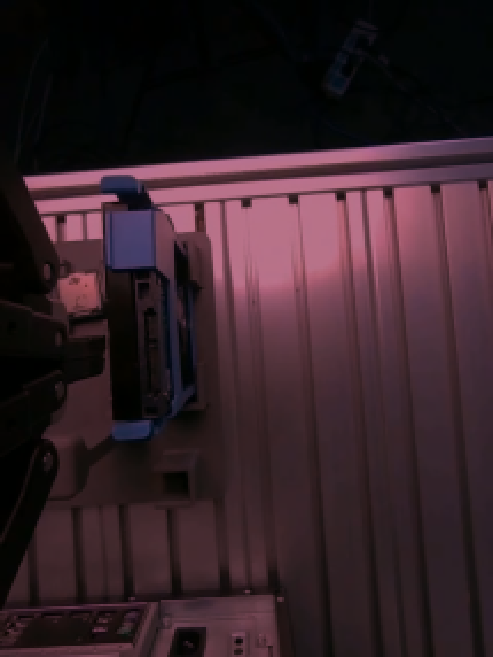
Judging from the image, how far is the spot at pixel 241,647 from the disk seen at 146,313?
257 mm
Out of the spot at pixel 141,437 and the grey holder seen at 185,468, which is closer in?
the spot at pixel 141,437
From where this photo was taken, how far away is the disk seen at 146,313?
185 mm
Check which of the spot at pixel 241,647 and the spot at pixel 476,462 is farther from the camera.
the spot at pixel 476,462
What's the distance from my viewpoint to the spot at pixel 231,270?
341 mm
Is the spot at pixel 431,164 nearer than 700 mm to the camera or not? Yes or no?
yes
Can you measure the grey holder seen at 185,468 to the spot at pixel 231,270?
160 mm
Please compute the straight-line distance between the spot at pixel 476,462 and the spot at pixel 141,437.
288 mm
